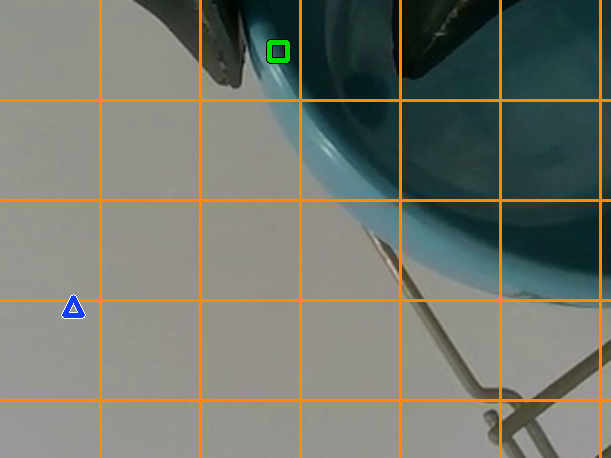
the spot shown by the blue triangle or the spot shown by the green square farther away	spot shown by the blue triangle
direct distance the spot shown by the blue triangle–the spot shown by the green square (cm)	26
